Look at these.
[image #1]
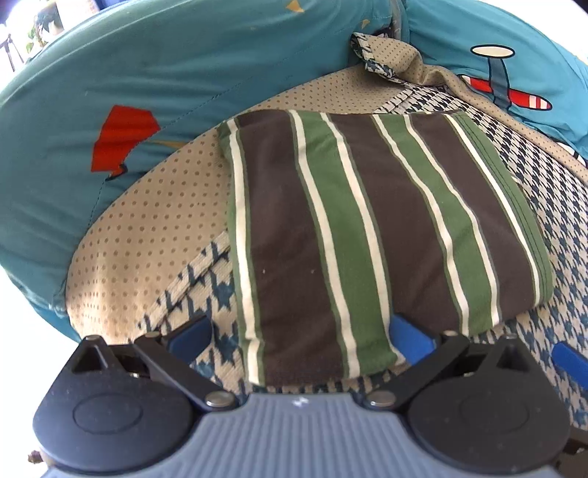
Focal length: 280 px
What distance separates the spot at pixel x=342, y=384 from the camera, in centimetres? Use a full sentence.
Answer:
The z-distance from the camera to the spot at pixel x=342, y=384 is 13.6 centimeters.
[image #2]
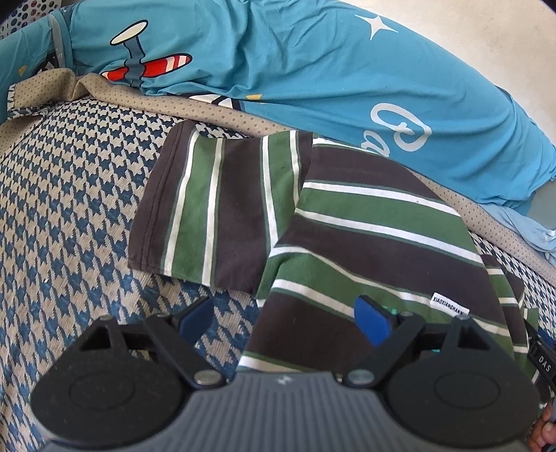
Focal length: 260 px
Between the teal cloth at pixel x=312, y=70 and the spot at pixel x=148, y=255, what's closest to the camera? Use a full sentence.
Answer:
Comparing the teal cloth at pixel x=312, y=70 with the spot at pixel x=148, y=255, the nearer to the camera is the spot at pixel x=148, y=255.
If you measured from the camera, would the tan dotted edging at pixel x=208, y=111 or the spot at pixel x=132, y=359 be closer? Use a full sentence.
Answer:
Looking at the tan dotted edging at pixel x=208, y=111 and the spot at pixel x=132, y=359, what sits nearer the lens is the spot at pixel x=132, y=359.
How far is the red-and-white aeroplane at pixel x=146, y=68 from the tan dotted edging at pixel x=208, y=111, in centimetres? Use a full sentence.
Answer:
As the crow flies, the red-and-white aeroplane at pixel x=146, y=68 to the tan dotted edging at pixel x=208, y=111 is 13.7 centimeters.
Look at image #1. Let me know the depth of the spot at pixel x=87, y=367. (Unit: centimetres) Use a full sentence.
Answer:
Relative to the camera, the spot at pixel x=87, y=367 sits at a depth of 6.8 centimeters.
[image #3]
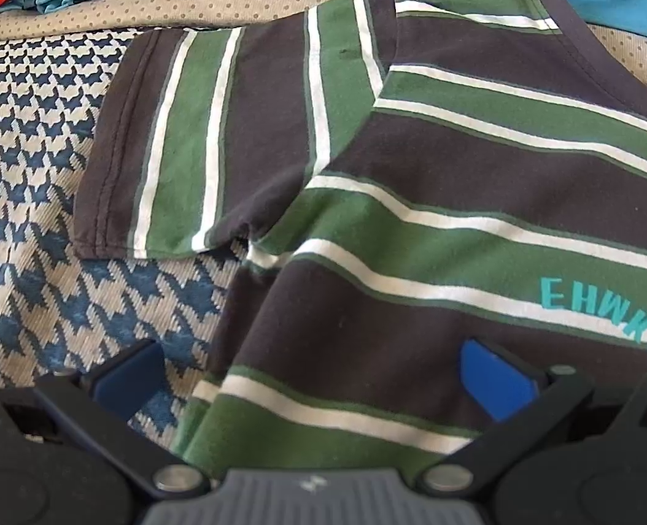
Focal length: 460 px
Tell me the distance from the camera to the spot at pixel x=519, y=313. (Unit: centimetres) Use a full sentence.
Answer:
The scene depth at the spot at pixel x=519, y=313 is 15.2 centimeters.
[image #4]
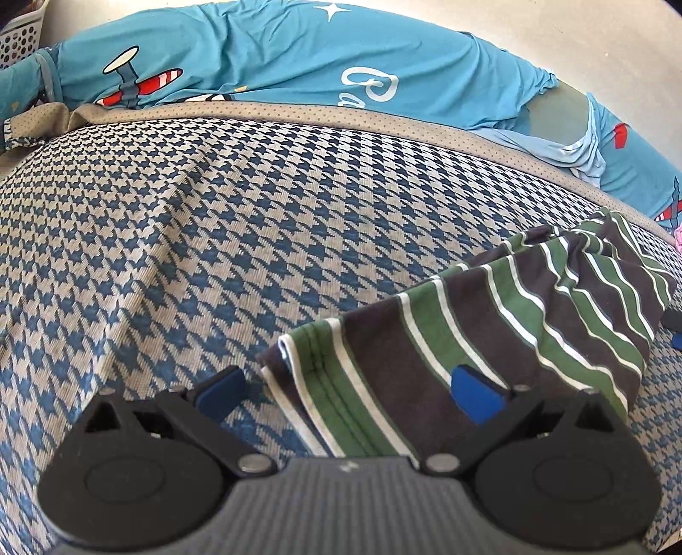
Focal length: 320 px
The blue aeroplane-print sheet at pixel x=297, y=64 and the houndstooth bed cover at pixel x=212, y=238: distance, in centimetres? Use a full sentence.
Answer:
The distance separating the blue aeroplane-print sheet at pixel x=297, y=64 and the houndstooth bed cover at pixel x=212, y=238 is roughly 30.1 centimeters.
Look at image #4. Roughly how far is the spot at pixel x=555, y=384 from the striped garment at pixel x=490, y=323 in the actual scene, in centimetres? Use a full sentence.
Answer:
Taking depth into account, the spot at pixel x=555, y=384 and the striped garment at pixel x=490, y=323 are 6.4 centimeters apart.
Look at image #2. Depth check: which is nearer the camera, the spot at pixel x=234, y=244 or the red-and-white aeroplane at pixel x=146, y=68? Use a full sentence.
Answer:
Between the spot at pixel x=234, y=244 and the red-and-white aeroplane at pixel x=146, y=68, the one more in the foreground is the spot at pixel x=234, y=244.
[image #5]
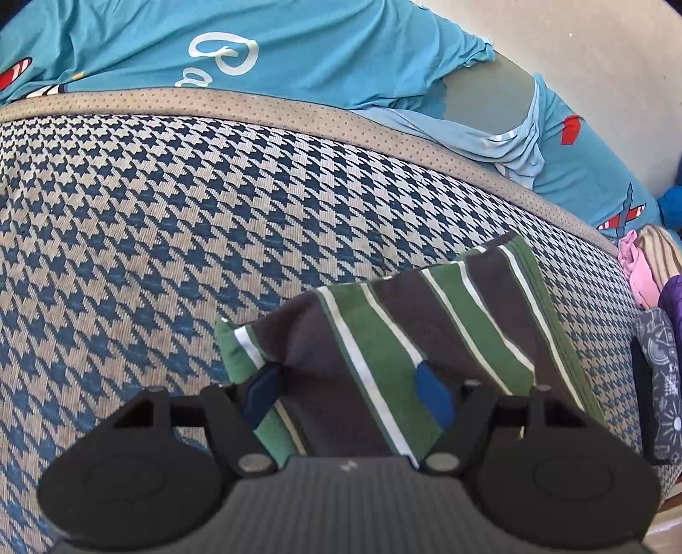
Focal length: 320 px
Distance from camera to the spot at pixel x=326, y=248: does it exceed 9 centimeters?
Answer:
Yes.
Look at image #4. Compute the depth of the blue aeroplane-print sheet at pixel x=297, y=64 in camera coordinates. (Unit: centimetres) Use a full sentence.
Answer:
The estimated depth of the blue aeroplane-print sheet at pixel x=297, y=64 from the camera is 34.5 centimeters.
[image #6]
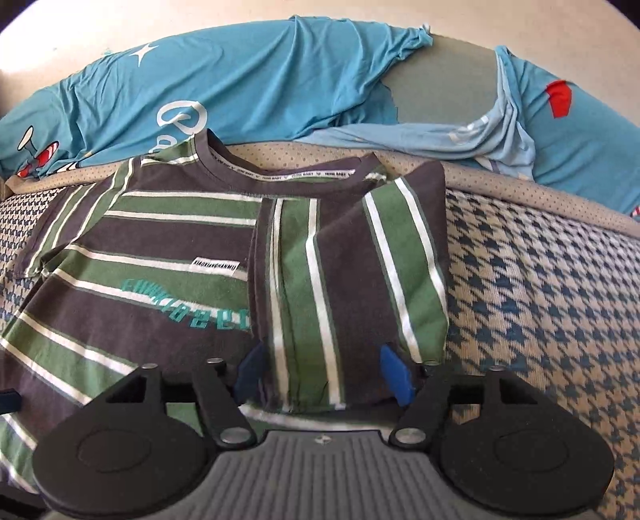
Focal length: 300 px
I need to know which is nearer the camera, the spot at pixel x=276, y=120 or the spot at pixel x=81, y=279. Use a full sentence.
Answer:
Depth-wise, of the spot at pixel x=276, y=120 and the spot at pixel x=81, y=279, the nearer is the spot at pixel x=81, y=279.
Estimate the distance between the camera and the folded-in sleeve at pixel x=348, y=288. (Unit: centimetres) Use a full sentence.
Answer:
Seen from the camera, the folded-in sleeve at pixel x=348, y=288 lies at a depth of 18.9 centimeters.
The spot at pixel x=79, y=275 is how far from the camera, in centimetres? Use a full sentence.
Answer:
The camera is separated from the spot at pixel x=79, y=275 by 20.2 centimeters.
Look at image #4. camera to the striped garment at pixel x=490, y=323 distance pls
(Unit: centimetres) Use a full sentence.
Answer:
Seen from the camera, the striped garment at pixel x=490, y=323 lies at a depth of 20.2 centimeters.
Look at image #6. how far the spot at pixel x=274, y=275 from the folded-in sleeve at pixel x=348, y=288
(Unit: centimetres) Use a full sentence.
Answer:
Measured point to point, the spot at pixel x=274, y=275 and the folded-in sleeve at pixel x=348, y=288 are 5.0 centimeters apart.
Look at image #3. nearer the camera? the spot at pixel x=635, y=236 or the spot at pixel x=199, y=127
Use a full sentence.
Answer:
Of the spot at pixel x=635, y=236 and the spot at pixel x=199, y=127, the shallower in depth is the spot at pixel x=635, y=236.
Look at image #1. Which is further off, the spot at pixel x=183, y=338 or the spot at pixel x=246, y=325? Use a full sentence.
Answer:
Depth comparison of the spot at pixel x=183, y=338 and the spot at pixel x=246, y=325: the farther is the spot at pixel x=246, y=325.
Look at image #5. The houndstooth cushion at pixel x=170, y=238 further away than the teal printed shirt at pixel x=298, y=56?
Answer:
No.
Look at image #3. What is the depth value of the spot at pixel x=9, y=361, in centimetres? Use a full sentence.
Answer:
The estimated depth of the spot at pixel x=9, y=361 from the camera is 14.6 centimeters.
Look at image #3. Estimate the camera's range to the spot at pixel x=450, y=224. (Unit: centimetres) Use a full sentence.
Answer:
The spot at pixel x=450, y=224 has a depth from the camera of 17.2 centimeters.
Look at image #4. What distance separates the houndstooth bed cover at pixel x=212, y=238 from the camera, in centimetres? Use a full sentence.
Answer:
The scene depth at the houndstooth bed cover at pixel x=212, y=238 is 21.7 centimeters.
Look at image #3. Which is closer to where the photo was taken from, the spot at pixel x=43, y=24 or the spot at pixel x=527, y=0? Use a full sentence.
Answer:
Weighing the spot at pixel x=43, y=24 against the spot at pixel x=527, y=0 for camera distance, the nearer is the spot at pixel x=527, y=0.
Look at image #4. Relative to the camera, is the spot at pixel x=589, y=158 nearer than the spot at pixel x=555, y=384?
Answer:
No.
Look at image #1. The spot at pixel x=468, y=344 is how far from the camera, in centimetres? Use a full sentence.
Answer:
Seen from the camera, the spot at pixel x=468, y=344 lies at a depth of 8.2 centimeters.
